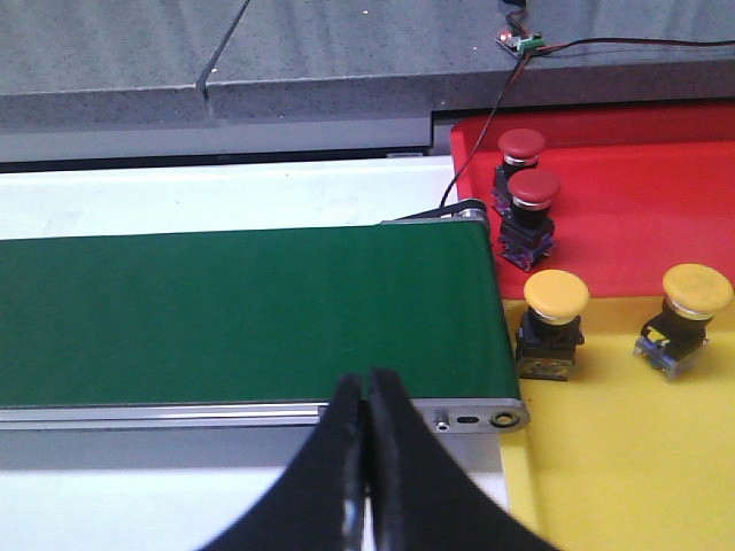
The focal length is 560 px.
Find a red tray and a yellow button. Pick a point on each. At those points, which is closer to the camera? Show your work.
Red tray: at (644, 206), depth ≈ 50.4 cm
Yellow button: at (555, 293), depth ≈ 34.0 cm
Comparison: 34.0 < 50.4
Closer: yellow button
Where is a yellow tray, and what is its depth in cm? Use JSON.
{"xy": [621, 464], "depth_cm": 33.8}
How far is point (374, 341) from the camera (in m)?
0.337
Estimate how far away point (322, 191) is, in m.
0.569
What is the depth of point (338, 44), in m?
0.589
